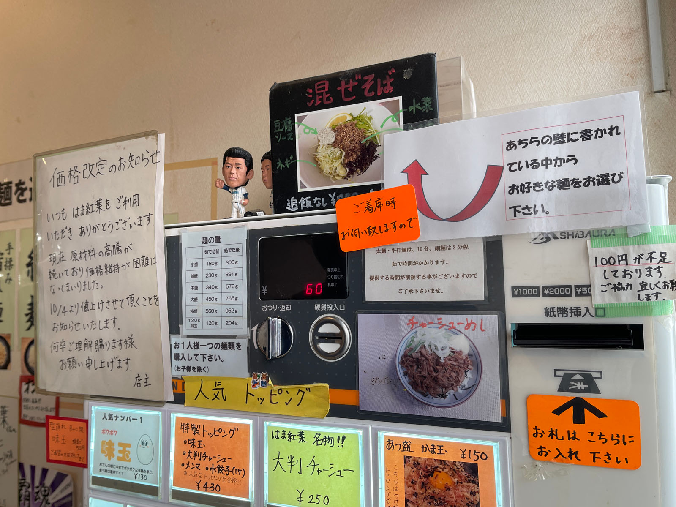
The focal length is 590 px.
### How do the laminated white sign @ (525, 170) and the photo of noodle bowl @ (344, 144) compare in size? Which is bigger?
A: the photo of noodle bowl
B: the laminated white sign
B: the laminated white sign

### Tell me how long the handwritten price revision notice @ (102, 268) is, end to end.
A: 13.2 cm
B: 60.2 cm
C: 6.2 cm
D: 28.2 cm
D: 28.2 cm

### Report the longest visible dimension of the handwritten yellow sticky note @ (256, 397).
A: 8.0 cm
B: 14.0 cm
B: 14.0 cm

